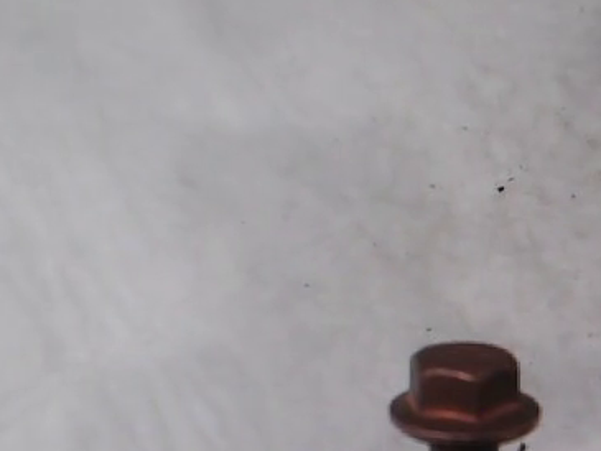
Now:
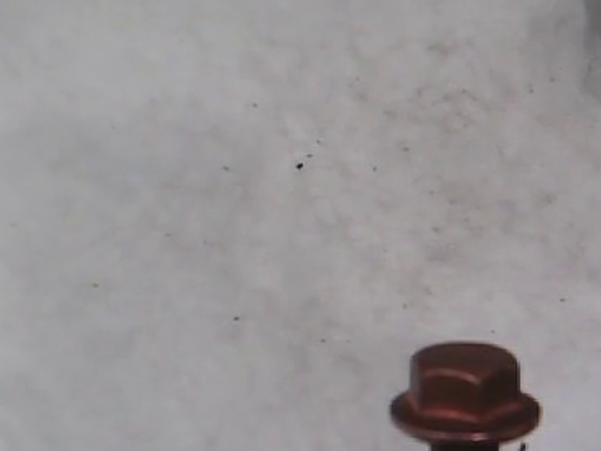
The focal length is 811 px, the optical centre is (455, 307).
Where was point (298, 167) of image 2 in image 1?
[499, 189]
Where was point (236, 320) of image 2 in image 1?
[428, 331]
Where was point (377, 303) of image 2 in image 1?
[564, 330]
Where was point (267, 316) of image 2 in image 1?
[457, 331]
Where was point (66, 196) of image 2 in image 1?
[290, 200]
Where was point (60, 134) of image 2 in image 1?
[290, 143]
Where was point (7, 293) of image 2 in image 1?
[231, 284]
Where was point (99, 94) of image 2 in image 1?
[327, 109]
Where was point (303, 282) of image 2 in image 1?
[494, 301]
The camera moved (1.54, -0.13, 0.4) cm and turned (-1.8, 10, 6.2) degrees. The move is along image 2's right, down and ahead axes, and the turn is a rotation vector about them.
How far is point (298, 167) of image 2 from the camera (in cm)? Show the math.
Match in image 1: (499, 189)
Lens distortion: small
With the camera's turn undone = (499, 189) rotated by (1.8, -10, -6.2) degrees = (342, 165)
Shift in x = 342 - 298 = 44 px
Pixels from centre = 342 - 455 = -113 px
Depth = (focal length · move right - pixels from centre · move ahead) / shift = (811 · 1.54 - (-113) · 0.4) / 44 = (1248.94 - (-45.2)) / 44 = 1294.14 / 44 = 29.4 cm
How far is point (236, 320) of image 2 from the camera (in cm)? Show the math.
Match in image 1: (428, 331)
Lens distortion: small
With the camera's turn undone = (428, 331) rotated by (1.8, -10, -6.2) degrees = (286, 316)
Shift in x = 286 - 236 = 50 px
Pixels from centre = 286 - 455 = -169 px
Depth = (focal length · move right - pixels from centre · move ahead) / shift = (811 · 1.54 - (-169) · 0.4) / 50 = (1248.94 - (-67.6)) / 50 = 1316.54 / 50 = 26.3 cm
